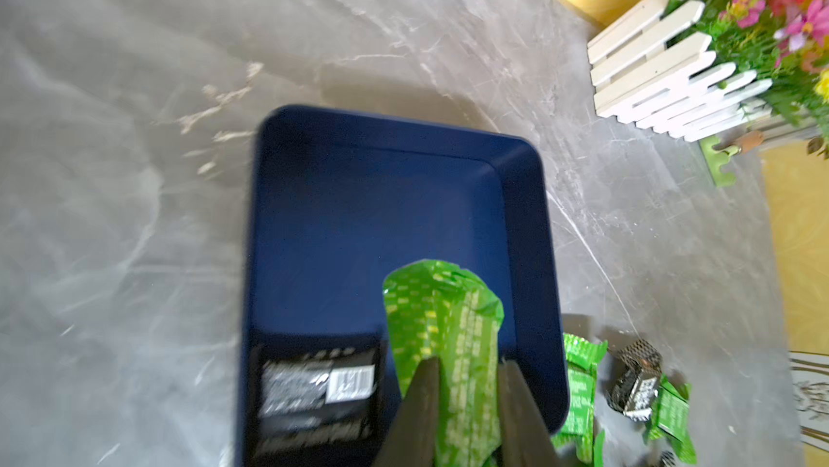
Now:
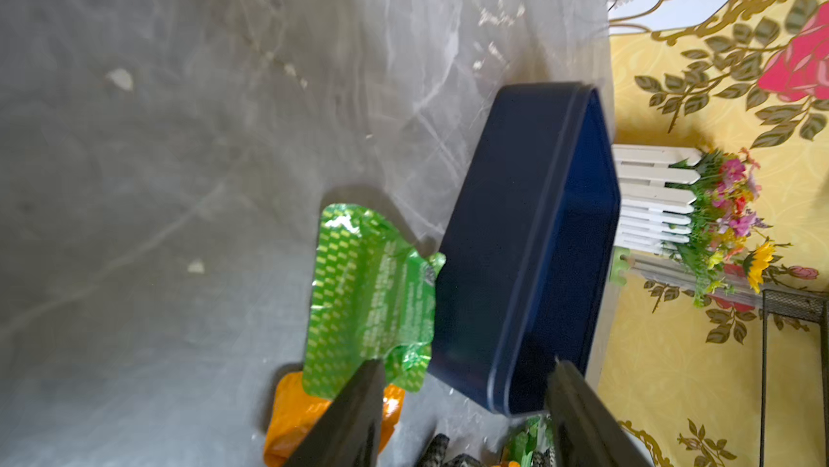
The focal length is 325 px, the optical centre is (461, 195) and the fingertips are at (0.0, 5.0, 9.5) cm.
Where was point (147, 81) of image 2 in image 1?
out of view
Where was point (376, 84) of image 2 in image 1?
[52, 285]
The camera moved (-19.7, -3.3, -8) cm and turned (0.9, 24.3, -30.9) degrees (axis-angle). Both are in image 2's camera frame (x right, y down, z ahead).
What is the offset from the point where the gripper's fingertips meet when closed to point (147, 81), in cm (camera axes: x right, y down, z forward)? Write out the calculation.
Match in image 1: out of view, so can't triangulate
Estimated depth ≈ 8.3 cm
Right of the camera ≈ -8.1 cm
Down from the camera ≈ -2.7 cm
Offset = (right, down, depth) - fingertips = (-8.1, -2.7, 8.3) - (0.0, 5.0, 9.5) = (-8.1, -7.7, -1.2) cm
Would closing now pinch that exact spot? no
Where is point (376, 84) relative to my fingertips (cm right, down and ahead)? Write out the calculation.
Match in image 1: (52, 285)
Lens distortion: small
Corrected for the turn = (52, 285) rotated by (-0.9, -24.3, 30.9) degrees = (-790, -210)
Disparity in x = -790 - 376 = -1166 px
Pixels from centre = -790 - 461 = -1251 px
Depth = (focal length · move right - pixels from centre · move ahead) / disparity = (325 · (-19.7) - (-1251) · (-8)) / (-1166) = (-6402.5 - 10008) / (-1166) = -16410.5 / (-1166) = 14.1 cm
Right of the camera ≈ -3.7 cm
Down from the camera ≈ -4.5 cm
Offset = (right, down, depth) - fingertips = (-3.7, -4.5, 14.1) - (0.0, 5.0, 9.5) = (-3.7, -9.5, 4.6) cm
Would closing now pinch that exact spot? no
